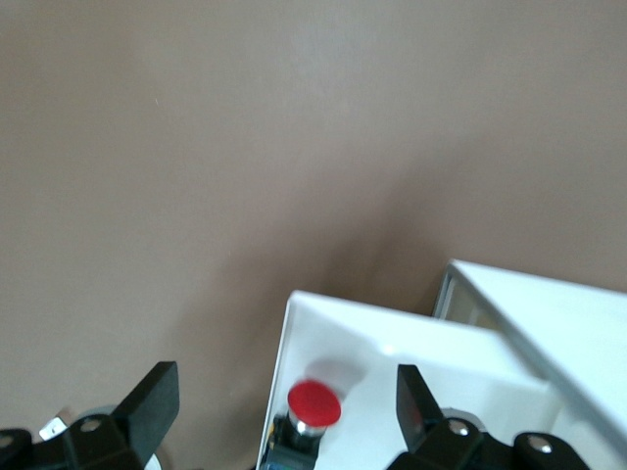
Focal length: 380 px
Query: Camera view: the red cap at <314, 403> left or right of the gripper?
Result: right
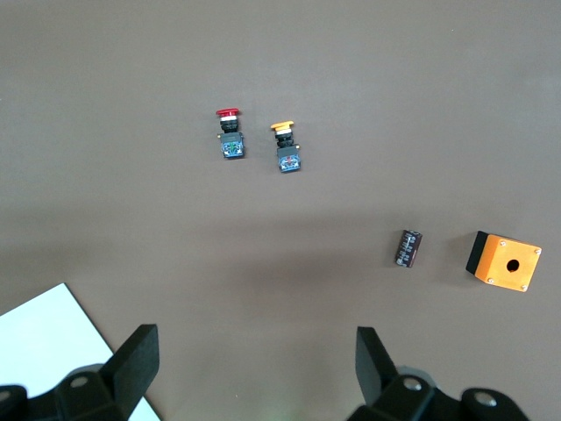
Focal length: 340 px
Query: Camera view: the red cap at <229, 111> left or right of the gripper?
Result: left
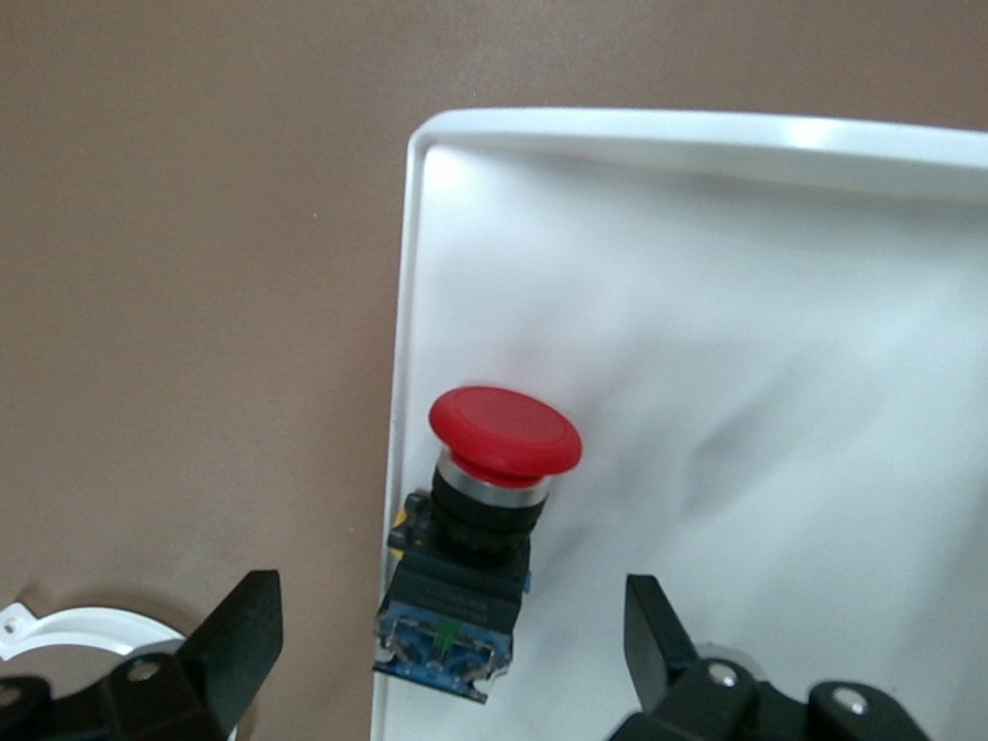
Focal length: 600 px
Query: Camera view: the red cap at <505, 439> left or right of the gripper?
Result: right
